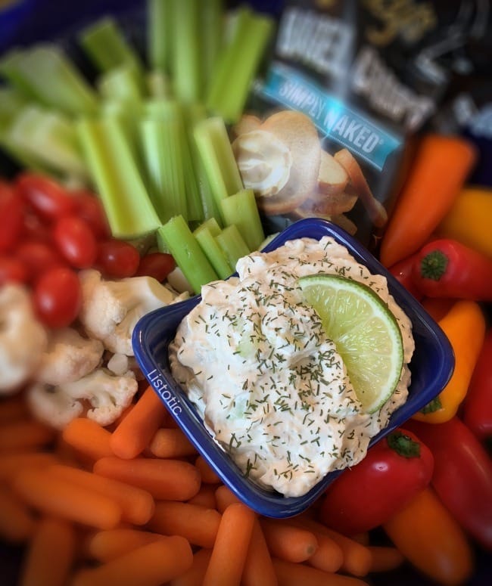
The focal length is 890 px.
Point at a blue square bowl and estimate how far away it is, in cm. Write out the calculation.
Position in the image: (189, 420)
Edges: (166, 407), (441, 332)
Apparent size = sqrt((441 - 166)^2 + (407 - 332)^2) = 285 px
True size ≈ 9.9 cm
Depth = focal length * true size / apparent size = 890 * 9.9 / 285 = 30.9 cm
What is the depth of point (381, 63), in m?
0.36
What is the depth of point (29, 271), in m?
0.25
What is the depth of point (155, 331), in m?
0.31
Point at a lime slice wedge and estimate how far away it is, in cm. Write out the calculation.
Position in the image: (359, 335)
Edges: (326, 274), (390, 395)
Apparent size = sqrt((390 - 326)^2 + (395 - 274)^2) = 137 px
True size ≈ 4.7 cm
Depth = focal length * true size / apparent size = 890 * 4.7 / 137 = 30.5 cm
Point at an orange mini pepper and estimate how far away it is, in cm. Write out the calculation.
Position in the image: (465, 358)
Edges: (440, 422), (473, 301)
Apparent size = sqrt((473 - 440)^2 + (422 - 301)^2) = 125 px
True size ≈ 5.0 cm
Depth = focal length * true size / apparent size = 890 * 5.0 / 125 = 35.6 cm
